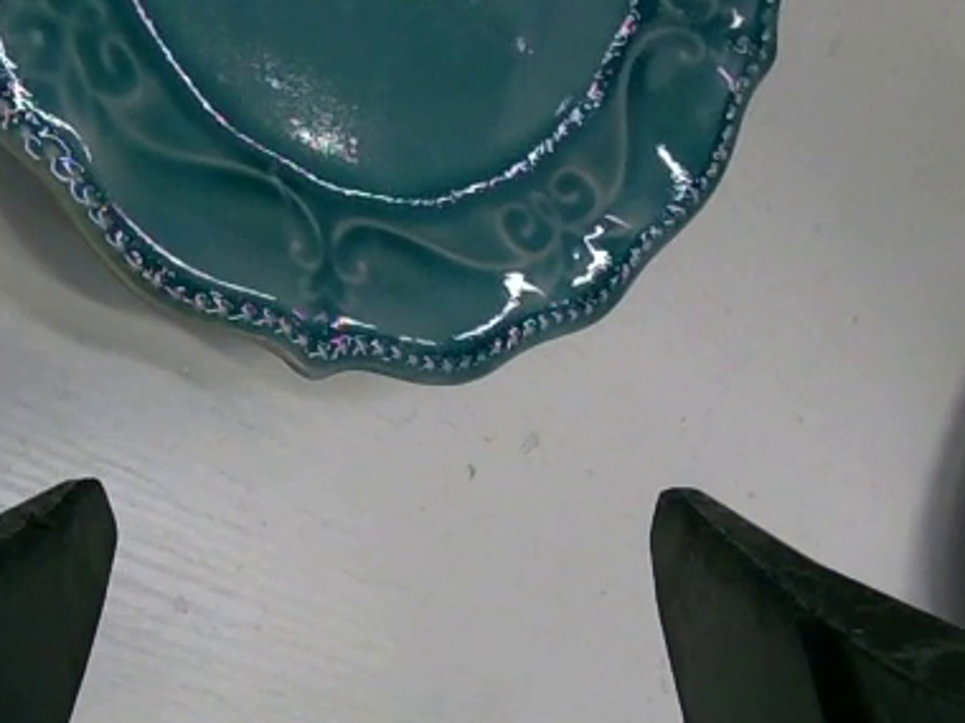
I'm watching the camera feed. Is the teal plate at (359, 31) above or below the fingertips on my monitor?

above

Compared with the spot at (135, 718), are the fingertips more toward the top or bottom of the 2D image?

top

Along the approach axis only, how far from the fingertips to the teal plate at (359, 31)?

about 104 millimetres

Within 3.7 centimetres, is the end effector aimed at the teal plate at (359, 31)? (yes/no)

yes

